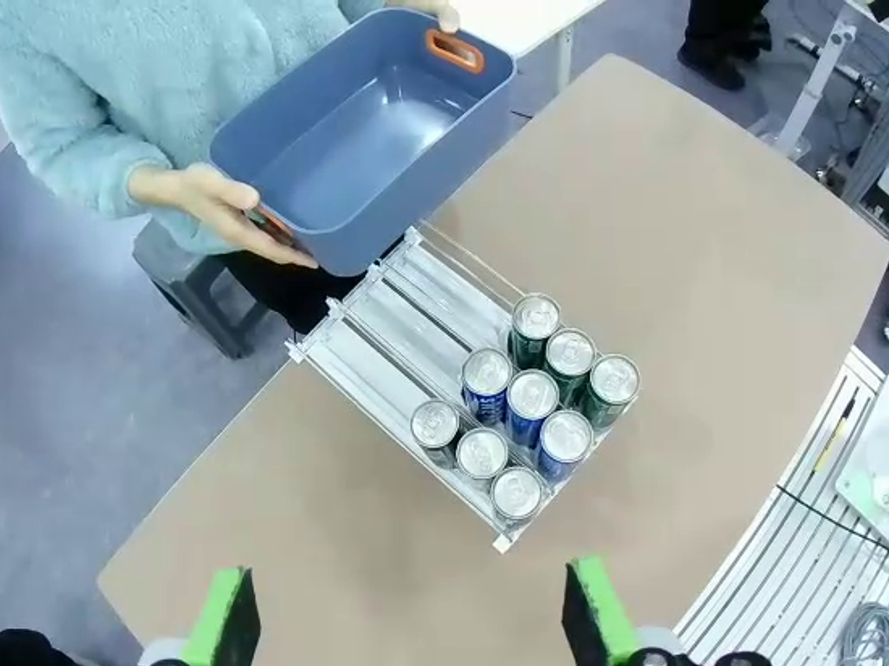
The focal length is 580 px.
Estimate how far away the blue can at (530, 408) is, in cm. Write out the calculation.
Actual size ~ 4.3 cm
Endpoints: (508, 397), (547, 416)
Apparent size = sqrt((547 - 508)**2 + (416 - 397)**2) = 43 px
Distance = focal length * actual size / apparent size = 580 * 4.3 / 43 = 58.0 cm
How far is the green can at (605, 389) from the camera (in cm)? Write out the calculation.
Actual size ~ 4.7 cm
Endpoints: (590, 376), (626, 406)
Apparent size = sqrt((626 - 590)**2 + (406 - 376)**2) = 47 px
Distance = focal length * actual size / apparent size = 580 * 4.7 / 47 = 58.0 cm
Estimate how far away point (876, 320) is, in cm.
151.1
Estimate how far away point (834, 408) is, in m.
0.771
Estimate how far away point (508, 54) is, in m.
0.506
